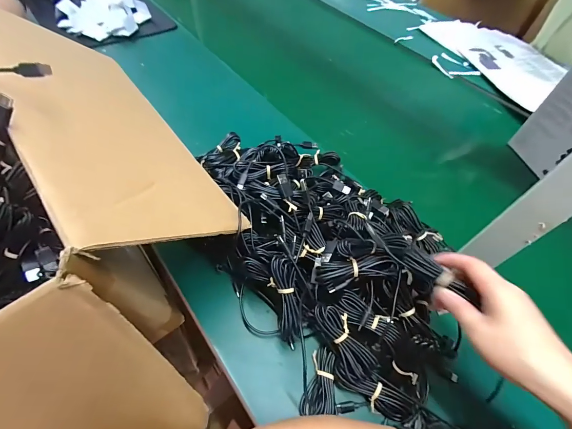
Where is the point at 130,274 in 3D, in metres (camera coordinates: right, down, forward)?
(-0.167, 0.064, 0.312)

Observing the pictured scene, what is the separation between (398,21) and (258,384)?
3.699 ft

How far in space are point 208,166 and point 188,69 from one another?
40.9cm

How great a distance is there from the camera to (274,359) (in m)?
0.347

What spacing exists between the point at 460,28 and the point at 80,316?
4.073 feet

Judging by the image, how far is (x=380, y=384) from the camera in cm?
31.8

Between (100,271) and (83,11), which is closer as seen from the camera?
(100,271)

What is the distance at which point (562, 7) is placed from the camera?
831 mm

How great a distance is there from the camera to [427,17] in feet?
3.326

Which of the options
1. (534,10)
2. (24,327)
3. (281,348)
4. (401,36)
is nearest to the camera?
(24,327)

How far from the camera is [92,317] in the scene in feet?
0.617

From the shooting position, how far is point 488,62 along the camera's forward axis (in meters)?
0.822

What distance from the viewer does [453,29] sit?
94.7 cm

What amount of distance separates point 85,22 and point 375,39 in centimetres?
79.0

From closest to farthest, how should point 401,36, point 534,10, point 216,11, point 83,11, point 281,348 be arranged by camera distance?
point 281,348 → point 83,11 → point 401,36 → point 534,10 → point 216,11

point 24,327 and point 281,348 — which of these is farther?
point 281,348

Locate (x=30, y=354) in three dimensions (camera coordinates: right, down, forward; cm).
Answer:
(-14.9, 8.2, 17.0)

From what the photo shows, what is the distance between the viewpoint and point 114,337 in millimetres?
198

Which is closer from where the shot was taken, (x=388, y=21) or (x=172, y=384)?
(x=172, y=384)

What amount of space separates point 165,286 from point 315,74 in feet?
2.262

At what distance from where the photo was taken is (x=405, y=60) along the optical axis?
2.709 ft

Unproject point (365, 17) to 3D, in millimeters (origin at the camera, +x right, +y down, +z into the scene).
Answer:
(262, -652, 965)

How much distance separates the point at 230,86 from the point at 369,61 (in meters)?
0.410
